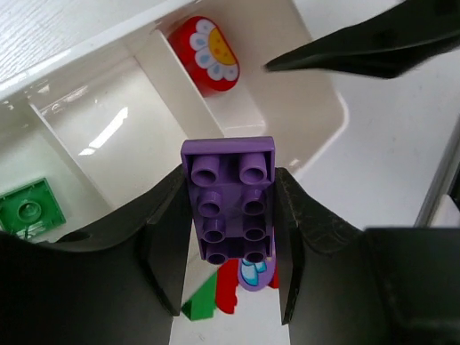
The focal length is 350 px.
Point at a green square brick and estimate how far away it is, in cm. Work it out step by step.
Location: (28, 212)
Opposite edges: (17, 189), (37, 235)
Span in pixels = sqrt((37 - 17)**2 + (235 - 189)**2) = 50 px
True span ~ 3.2 cm
Distance from the camera = focal length * true span / span in pixels = 350 * 3.2 / 50 = 22.4 cm
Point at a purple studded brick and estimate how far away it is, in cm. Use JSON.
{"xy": [230, 172], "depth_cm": 13.1}
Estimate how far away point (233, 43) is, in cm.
30.6
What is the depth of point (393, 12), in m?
0.143
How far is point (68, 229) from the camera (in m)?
0.244
